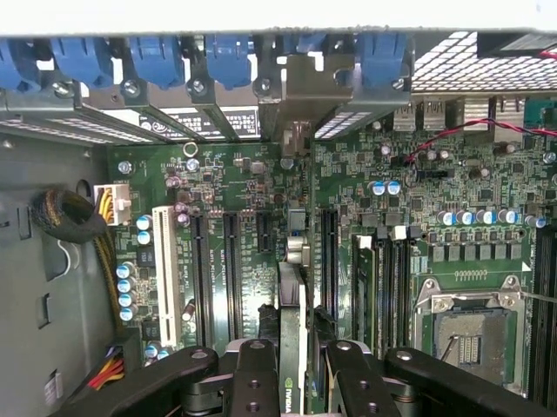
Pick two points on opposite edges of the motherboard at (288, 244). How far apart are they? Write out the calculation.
Physical size ≈ 28.2 cm
Edges: (115, 230), (548, 267)
Size in pixels = sqrt((548 - 115)^2 + (267 - 230)^2) = 435 px
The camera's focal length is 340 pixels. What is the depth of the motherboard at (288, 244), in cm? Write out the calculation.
Distance = focal length * physical size / size in pixels = 340 * 28.2 / 435 = 22.0 cm
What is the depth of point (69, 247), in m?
0.172
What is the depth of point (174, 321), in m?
0.209
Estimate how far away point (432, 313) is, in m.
0.223
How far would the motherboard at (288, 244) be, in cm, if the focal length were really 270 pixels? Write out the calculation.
Distance = focal length * physical size / size in pixels = 270 * 28.2 / 435 = 17.5 cm
